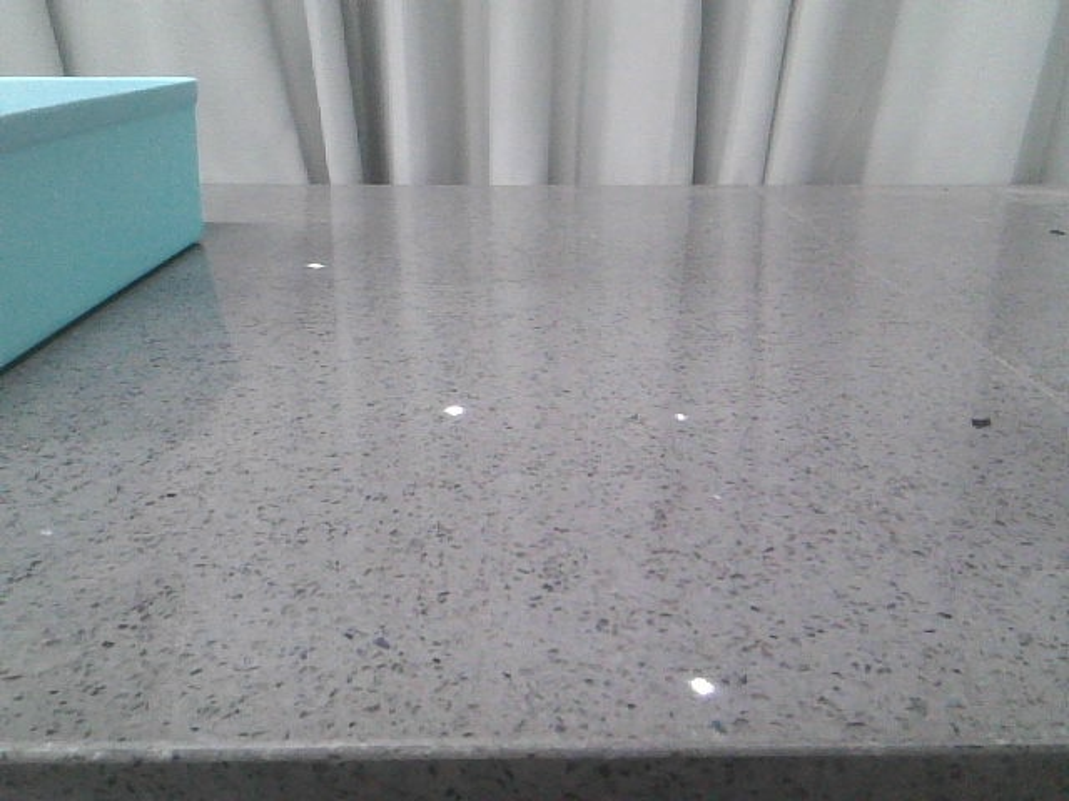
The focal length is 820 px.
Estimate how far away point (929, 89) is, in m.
0.77
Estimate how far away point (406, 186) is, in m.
0.77
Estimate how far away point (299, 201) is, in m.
0.76
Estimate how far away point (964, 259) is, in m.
0.79
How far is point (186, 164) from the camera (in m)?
0.51
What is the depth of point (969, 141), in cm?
75.7
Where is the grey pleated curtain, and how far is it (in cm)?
(294, 92), 78.8 cm
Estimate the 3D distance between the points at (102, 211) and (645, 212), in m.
0.47
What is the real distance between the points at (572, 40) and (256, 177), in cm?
32.3
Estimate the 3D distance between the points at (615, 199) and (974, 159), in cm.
33.2
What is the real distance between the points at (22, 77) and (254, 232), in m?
0.22
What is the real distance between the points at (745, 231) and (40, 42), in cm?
63.6
